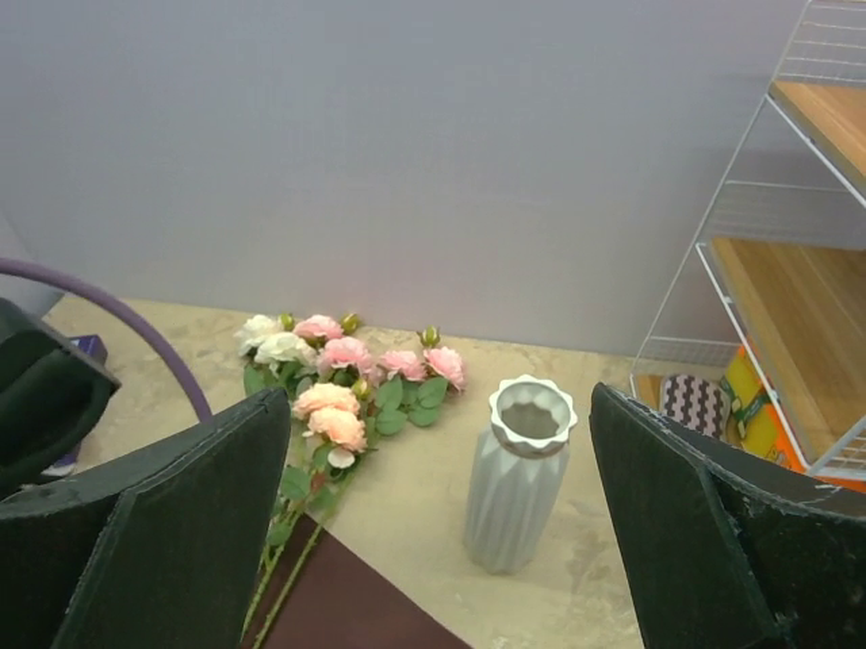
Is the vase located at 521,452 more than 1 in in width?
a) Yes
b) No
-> a
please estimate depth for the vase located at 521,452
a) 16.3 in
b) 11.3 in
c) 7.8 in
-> a
